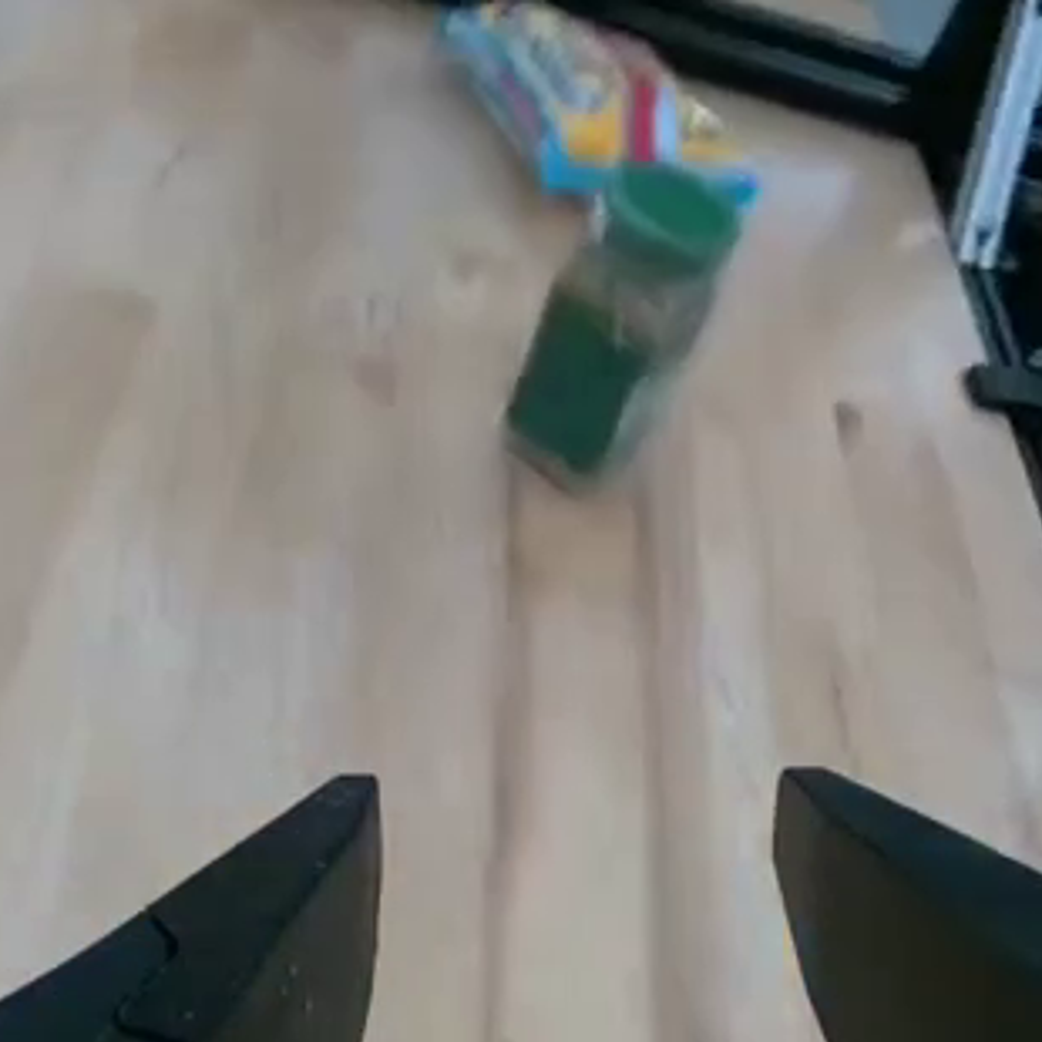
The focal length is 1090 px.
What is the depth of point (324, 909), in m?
0.08
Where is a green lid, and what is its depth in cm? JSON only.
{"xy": [673, 230], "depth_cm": 31.9}
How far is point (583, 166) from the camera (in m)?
0.47
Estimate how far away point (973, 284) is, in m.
0.56
